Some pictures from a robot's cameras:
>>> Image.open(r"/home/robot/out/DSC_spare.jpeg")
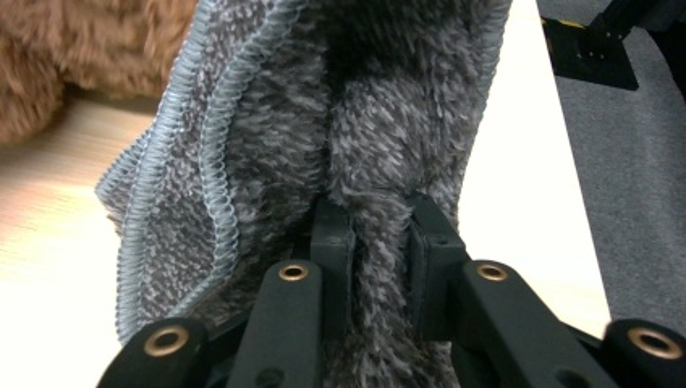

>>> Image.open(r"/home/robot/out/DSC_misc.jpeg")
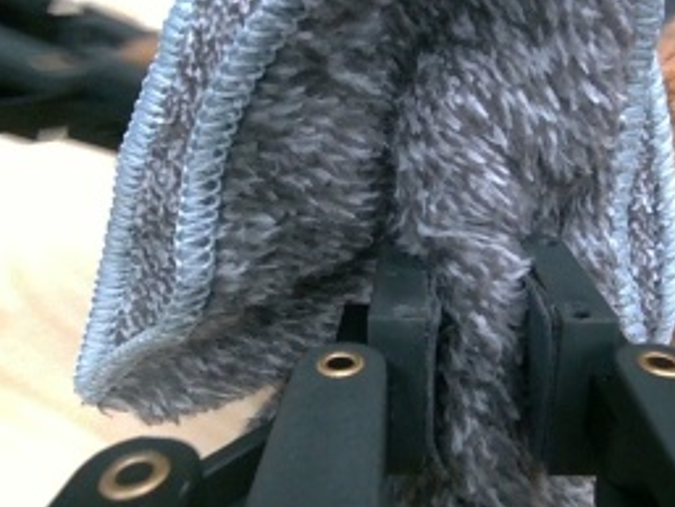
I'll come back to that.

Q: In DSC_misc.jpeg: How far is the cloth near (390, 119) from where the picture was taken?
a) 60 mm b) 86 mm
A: b)
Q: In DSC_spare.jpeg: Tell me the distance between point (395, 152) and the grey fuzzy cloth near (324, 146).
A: 17 mm
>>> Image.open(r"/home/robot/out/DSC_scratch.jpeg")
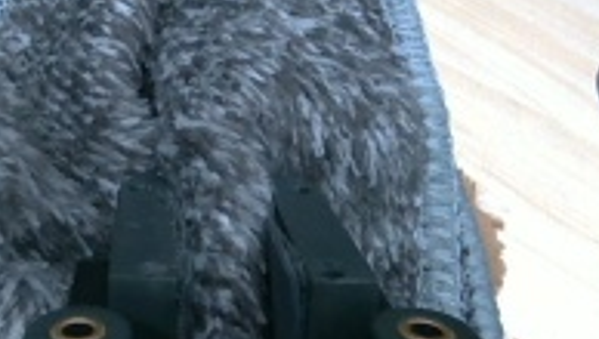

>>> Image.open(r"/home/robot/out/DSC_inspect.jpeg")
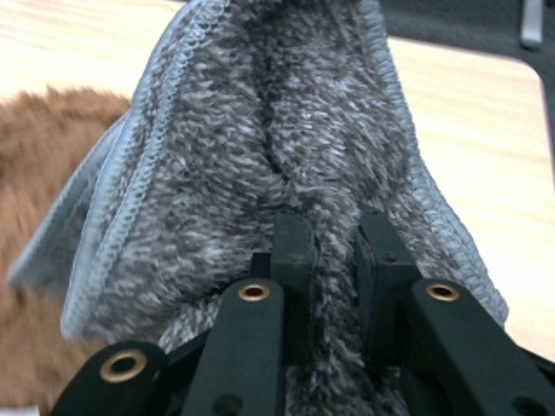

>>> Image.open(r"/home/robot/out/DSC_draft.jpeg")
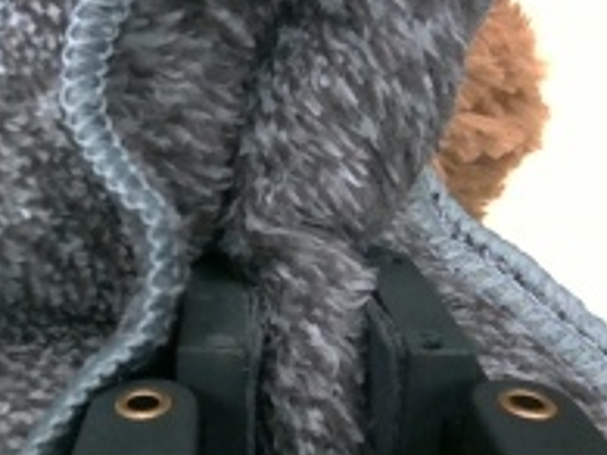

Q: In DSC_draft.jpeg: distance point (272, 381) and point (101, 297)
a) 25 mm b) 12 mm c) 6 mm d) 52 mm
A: a)
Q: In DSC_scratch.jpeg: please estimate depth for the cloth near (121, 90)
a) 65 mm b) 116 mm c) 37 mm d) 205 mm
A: b)
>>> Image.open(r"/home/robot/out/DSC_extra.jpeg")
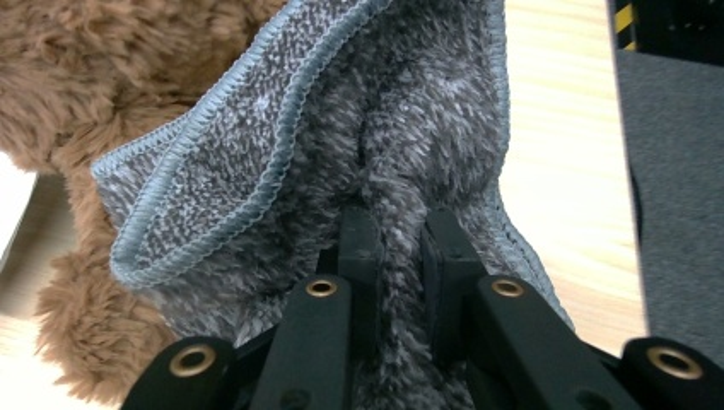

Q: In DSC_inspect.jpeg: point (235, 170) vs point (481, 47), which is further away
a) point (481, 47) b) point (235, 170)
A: a)
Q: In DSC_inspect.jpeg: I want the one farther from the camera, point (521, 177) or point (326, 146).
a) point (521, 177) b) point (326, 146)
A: a)
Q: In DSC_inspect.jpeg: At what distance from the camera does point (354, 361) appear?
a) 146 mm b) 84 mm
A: b)
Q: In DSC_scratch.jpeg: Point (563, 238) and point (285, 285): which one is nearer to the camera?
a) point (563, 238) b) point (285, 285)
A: b)
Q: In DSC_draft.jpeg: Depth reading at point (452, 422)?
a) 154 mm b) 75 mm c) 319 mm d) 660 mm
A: b)
